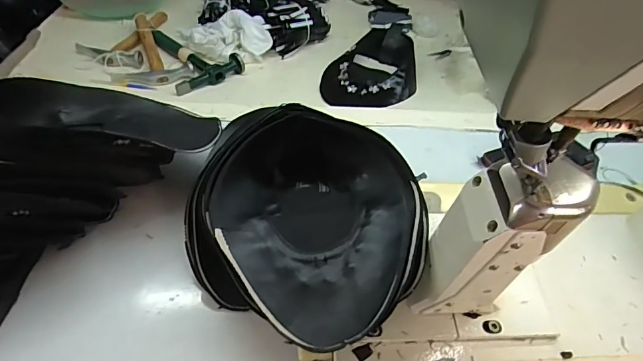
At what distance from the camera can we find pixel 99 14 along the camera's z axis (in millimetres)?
924

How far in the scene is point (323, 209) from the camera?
1.374ft

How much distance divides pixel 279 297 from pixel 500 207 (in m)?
0.189

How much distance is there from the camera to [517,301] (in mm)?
399

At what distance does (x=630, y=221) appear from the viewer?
476mm

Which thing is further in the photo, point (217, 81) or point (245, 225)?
point (217, 81)

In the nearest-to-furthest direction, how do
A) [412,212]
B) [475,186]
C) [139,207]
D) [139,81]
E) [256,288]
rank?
[475,186] → [256,288] → [412,212] → [139,207] → [139,81]

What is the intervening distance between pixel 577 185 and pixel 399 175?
0.168 m

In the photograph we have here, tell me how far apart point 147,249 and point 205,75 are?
0.423m

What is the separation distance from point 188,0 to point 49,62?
339 mm

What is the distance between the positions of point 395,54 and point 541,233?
0.647 m

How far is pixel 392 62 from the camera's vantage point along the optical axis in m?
0.859

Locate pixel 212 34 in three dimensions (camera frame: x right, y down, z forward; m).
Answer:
(-0.208, -0.279, 0.803)

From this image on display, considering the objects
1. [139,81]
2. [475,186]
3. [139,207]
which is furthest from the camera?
[139,81]

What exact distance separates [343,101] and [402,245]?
0.454 m

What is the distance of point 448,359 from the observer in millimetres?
371

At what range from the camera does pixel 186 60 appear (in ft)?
2.610

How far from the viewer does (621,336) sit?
1.304ft

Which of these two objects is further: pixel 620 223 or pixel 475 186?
pixel 620 223

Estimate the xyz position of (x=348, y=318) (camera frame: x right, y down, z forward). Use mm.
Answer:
(22, 112, 339)

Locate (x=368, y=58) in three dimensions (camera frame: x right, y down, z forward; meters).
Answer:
(0.098, -0.256, 0.877)

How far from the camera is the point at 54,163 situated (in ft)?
1.281

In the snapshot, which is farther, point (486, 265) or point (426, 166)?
point (426, 166)
